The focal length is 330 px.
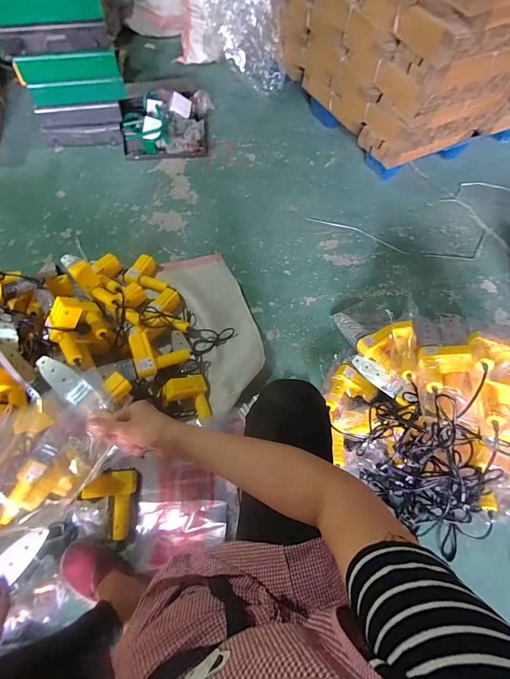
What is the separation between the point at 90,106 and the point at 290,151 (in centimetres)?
88.0

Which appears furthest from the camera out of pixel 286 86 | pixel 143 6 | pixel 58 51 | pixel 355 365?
pixel 143 6

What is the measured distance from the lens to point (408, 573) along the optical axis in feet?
0.807

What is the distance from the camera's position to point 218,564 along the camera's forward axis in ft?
1.553

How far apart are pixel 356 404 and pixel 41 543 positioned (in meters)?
0.839

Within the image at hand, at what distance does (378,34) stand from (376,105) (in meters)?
0.205

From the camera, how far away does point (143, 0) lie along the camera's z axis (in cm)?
184.0

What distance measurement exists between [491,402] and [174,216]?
1191 mm

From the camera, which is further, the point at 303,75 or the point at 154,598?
the point at 303,75

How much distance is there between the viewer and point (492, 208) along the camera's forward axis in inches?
55.64

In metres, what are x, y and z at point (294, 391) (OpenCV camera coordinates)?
(0.061, 0.080, 0.504)

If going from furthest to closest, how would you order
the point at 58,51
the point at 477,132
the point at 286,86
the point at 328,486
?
the point at 286,86 > the point at 477,132 > the point at 58,51 > the point at 328,486

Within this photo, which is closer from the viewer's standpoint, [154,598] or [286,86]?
[154,598]

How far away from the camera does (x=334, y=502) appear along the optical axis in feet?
1.151

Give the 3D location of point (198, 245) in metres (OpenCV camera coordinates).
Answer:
(-0.213, -0.353, 1.227)

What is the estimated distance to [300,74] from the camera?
1.574m

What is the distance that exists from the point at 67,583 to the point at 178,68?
2.335 meters

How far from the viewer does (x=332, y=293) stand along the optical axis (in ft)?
3.804

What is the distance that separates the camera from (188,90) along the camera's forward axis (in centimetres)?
160.0

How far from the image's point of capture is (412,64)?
42.22 inches

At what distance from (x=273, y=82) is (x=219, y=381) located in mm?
1638

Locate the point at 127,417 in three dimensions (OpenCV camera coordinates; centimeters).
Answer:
(-19.3, 11.8, 49.5)

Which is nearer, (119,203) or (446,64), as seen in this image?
(446,64)
